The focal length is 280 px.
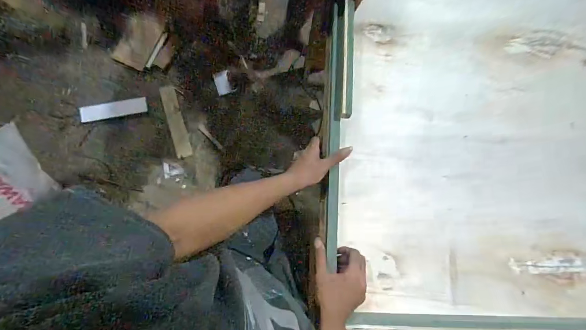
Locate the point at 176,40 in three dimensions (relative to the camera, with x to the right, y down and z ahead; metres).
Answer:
(-0.559, -0.594, 1.343)

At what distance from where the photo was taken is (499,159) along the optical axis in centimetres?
62.2

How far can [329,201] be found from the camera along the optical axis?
0.528 metres

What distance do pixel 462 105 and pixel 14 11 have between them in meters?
1.846

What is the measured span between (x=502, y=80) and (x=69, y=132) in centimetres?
176.4

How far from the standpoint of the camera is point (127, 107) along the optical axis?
137.2 cm

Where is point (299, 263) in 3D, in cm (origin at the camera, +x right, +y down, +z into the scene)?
(1.1, 16.4, 47.7)

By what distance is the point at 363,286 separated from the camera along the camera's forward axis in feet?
1.626

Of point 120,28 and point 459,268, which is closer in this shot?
point 459,268

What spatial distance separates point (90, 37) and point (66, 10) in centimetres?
16.7

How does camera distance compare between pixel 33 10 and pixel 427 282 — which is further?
pixel 33 10

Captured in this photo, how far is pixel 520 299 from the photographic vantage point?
22.38 inches

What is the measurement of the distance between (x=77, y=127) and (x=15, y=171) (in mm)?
319

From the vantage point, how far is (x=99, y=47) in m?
1.326

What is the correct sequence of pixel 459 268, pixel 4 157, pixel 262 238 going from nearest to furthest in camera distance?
pixel 262 238 < pixel 459 268 < pixel 4 157

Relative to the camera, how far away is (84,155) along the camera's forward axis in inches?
55.95

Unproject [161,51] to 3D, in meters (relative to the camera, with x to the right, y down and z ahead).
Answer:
(-0.643, -0.555, 1.374)

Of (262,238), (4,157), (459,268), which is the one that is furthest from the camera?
(4,157)

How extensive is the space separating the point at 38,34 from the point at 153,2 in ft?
1.838

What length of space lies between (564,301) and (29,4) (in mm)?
2106

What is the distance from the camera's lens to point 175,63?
4.451ft

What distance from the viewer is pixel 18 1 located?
1250mm

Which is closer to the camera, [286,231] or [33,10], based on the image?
[286,231]
